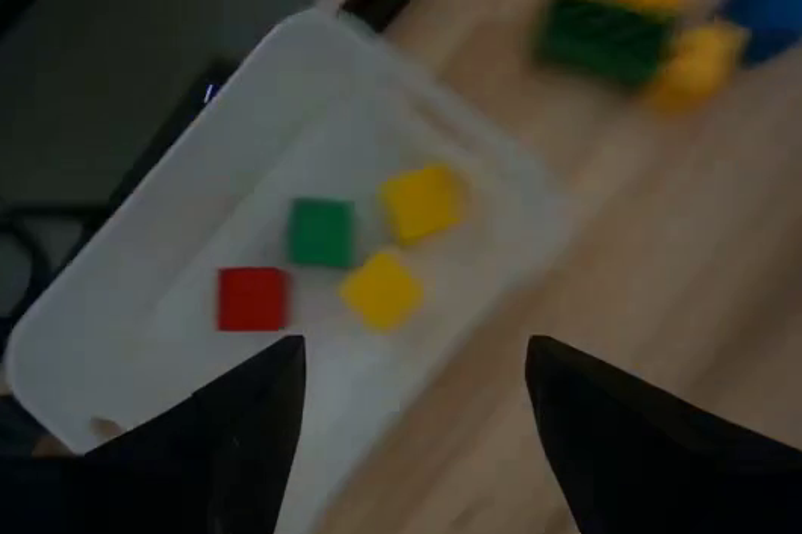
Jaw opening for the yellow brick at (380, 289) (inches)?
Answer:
1.2 in
